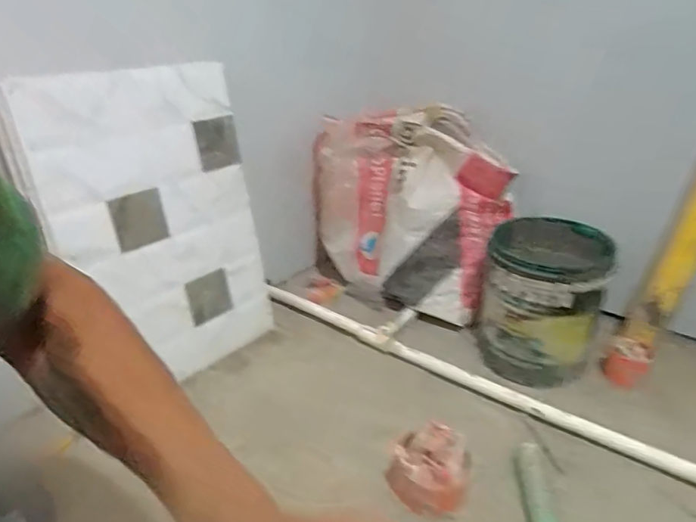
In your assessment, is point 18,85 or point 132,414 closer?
point 132,414

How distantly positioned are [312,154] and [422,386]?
1.554 ft

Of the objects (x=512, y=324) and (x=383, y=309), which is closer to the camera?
(x=512, y=324)

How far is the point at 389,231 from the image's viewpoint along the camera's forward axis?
2.984 feet

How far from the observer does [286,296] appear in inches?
38.57

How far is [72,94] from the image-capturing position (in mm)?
593

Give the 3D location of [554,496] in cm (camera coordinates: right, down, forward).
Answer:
(23.6, 27.0, 58.6)

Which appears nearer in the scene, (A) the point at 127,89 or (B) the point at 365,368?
(A) the point at 127,89

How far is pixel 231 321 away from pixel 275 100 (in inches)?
16.97

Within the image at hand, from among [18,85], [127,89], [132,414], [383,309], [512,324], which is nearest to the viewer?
[132,414]

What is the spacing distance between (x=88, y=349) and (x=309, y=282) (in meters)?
0.725

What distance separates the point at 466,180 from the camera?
3.003 feet

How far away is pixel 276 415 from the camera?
2.377 ft

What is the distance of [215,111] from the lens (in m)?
0.748

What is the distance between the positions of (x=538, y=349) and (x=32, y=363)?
0.628 metres

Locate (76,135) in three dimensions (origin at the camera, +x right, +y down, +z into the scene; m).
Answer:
(-0.327, -0.151, 0.604)

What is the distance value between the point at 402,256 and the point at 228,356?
13.59 inches

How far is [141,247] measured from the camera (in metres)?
0.703

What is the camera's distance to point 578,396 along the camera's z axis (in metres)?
0.741

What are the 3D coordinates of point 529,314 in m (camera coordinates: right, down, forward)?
(0.255, 0.075, 0.715)

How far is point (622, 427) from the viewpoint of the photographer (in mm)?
672

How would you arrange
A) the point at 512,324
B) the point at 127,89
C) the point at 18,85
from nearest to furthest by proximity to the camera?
1. the point at 18,85
2. the point at 127,89
3. the point at 512,324

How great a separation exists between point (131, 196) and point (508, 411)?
595 millimetres
